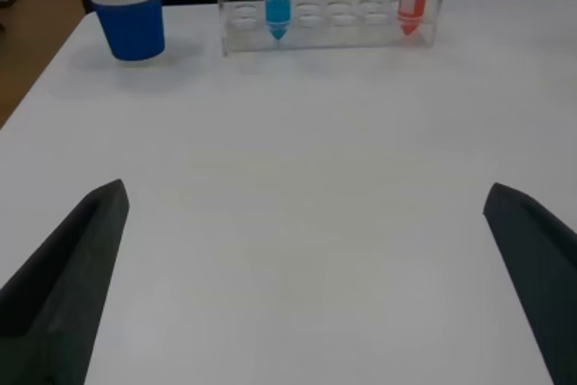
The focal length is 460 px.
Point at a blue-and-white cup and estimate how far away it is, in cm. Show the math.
Pixel: (139, 40)
Edge pixels: (96, 13), (160, 8)
Apparent span = √((160 - 96)² + (13 - 8)²) = 64 px
Physical span ≈ 6.3 cm
Depth = focal length · physical span / apparent span = 460 · 6.3 / 64 = 45.3 cm
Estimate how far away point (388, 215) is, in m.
0.314
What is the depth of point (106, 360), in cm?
24.0
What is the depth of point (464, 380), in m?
0.226
